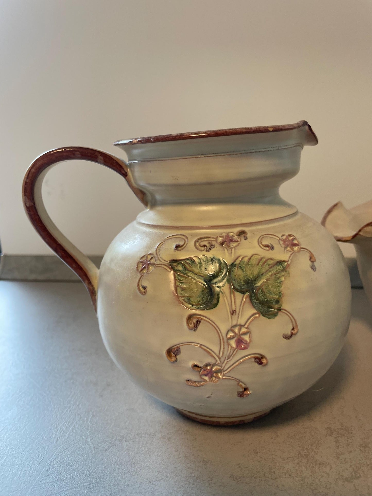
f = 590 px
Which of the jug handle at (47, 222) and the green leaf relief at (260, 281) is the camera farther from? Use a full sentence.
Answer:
Of the jug handle at (47, 222) and the green leaf relief at (260, 281), the camera is farther from the jug handle.
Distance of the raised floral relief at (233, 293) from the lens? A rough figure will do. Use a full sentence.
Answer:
From the viewpoint of this photo, the raised floral relief at (233, 293) is 363 millimetres away.
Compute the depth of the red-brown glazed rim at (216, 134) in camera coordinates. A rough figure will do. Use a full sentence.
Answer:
From the viewpoint of this photo, the red-brown glazed rim at (216, 134) is 357 millimetres away.
